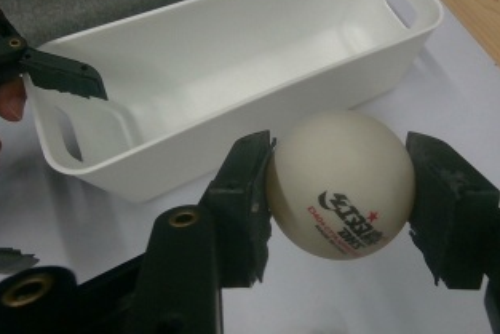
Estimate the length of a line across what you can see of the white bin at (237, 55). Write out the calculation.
Actual span ≈ 27.3 cm
Edges: (40, 139), (442, 11)
Span in pixels = √((442 − 40)² + (139 − 11)²) = 422 px
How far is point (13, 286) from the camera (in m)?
0.06
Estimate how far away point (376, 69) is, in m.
0.27
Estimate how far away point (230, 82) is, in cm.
32.6
